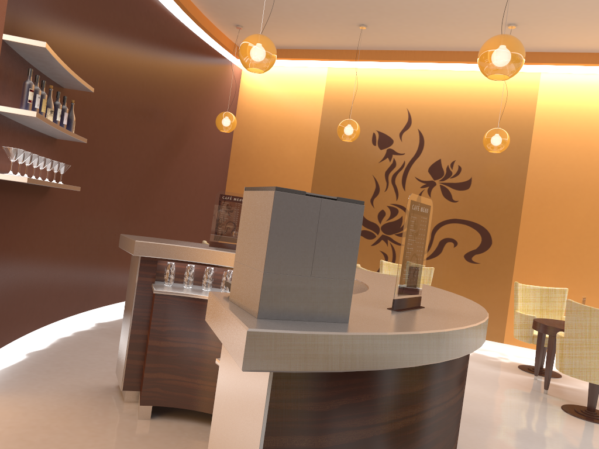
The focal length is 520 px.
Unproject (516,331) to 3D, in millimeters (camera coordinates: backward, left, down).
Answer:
(-6156, -2579, 1267)

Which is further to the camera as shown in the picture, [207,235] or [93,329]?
[207,235]

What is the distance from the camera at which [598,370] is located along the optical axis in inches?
173

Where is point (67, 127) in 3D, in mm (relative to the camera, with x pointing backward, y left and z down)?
(-4380, 1958, -817)

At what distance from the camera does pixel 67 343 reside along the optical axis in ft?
15.3

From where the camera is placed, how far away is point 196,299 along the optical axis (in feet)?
10.8

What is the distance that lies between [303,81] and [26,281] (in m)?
5.46

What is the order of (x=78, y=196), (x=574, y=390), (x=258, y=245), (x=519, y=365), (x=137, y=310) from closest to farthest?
(x=258, y=245) < (x=137, y=310) < (x=78, y=196) < (x=574, y=390) < (x=519, y=365)

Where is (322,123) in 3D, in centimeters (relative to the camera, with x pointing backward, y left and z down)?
(-822, -36, -161)

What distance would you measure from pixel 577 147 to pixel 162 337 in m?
6.14

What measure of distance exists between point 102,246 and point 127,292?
2.24 m

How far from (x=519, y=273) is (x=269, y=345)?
263 inches

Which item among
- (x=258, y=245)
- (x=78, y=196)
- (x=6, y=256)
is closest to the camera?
(x=258, y=245)

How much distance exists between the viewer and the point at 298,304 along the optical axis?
4.47 feet

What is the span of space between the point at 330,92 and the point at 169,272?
5.50 meters

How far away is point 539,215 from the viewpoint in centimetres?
707

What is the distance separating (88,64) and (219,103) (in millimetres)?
3382

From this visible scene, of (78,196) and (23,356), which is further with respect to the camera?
(78,196)

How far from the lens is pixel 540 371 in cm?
609

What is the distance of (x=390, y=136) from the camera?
783 cm

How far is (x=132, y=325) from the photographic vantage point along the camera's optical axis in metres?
3.46

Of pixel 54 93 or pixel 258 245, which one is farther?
pixel 54 93

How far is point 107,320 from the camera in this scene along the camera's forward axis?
5.75 metres
